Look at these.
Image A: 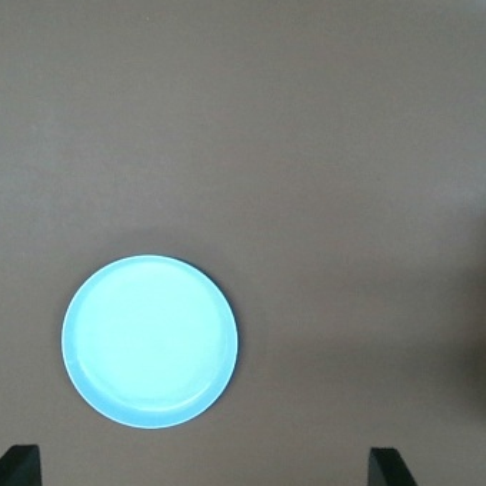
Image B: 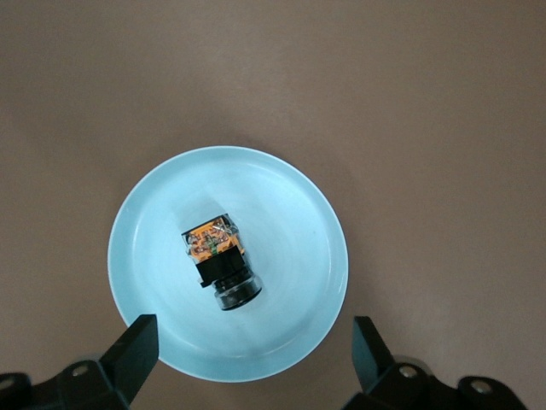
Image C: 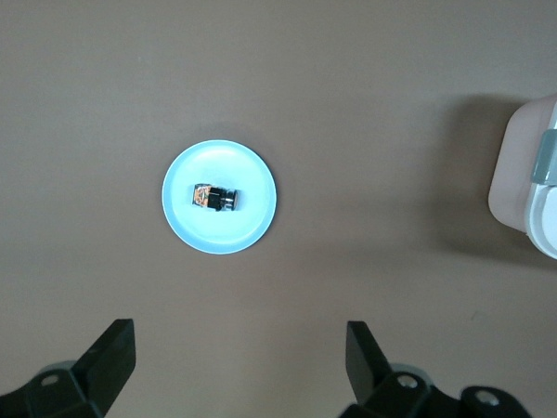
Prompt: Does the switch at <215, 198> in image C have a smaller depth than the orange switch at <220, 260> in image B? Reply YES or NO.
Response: NO

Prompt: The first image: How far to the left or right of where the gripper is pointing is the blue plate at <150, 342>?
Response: Left by 8.6cm

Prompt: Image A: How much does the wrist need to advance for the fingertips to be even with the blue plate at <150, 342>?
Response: Around 43.3cm

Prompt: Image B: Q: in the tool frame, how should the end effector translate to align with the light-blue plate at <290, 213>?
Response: Right by 2.2cm; up by 5.0cm

